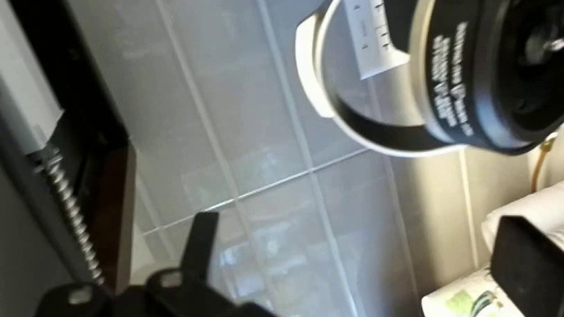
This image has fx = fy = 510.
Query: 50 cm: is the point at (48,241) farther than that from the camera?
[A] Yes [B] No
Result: B
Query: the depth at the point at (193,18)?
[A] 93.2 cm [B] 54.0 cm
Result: B
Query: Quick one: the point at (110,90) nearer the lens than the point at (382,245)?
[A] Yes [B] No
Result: A
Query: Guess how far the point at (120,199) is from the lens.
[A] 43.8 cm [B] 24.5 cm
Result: A
